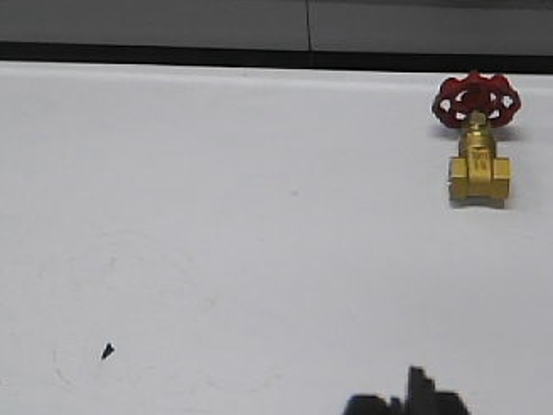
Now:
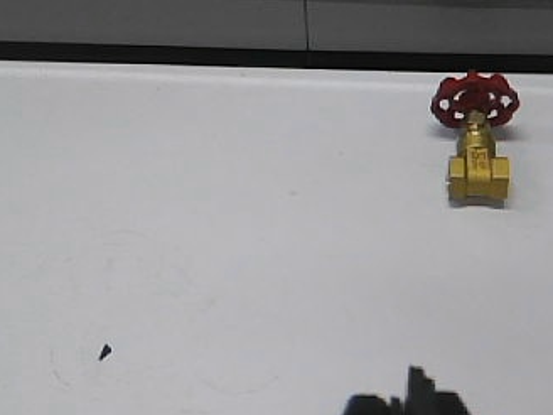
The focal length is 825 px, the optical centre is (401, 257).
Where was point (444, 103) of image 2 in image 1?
[445, 104]
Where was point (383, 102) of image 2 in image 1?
[385, 102]
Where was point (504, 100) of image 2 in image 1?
[506, 100]
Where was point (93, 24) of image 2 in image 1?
[96, 25]
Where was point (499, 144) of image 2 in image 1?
[500, 144]
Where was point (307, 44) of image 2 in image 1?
[309, 45]
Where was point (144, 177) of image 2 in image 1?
[146, 178]
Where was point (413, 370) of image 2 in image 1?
[414, 370]
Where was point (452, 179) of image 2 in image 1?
[453, 180]
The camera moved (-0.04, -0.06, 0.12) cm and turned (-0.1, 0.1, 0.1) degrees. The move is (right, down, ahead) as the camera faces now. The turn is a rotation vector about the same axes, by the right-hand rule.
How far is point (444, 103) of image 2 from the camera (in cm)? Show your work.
Match in image 1: (445, 104)
Lens distortion: small
Corrected for the turn = (445, 104) rotated by (0.1, -0.1, -0.1) degrees = (443, 102)
Disparity in x = 443 - 444 = -1 px, too small to triangulate
Depth by eye ~ 50.6 cm
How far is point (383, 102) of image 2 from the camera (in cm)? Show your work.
Match in image 1: (385, 102)
Lens distortion: small
Corrected for the turn = (385, 102) rotated by (0.1, -0.1, -0.1) degrees = (383, 101)
Disparity in y = 101 - 102 = -1 px, too small to triangulate
Depth by eye ~ 53.1 cm
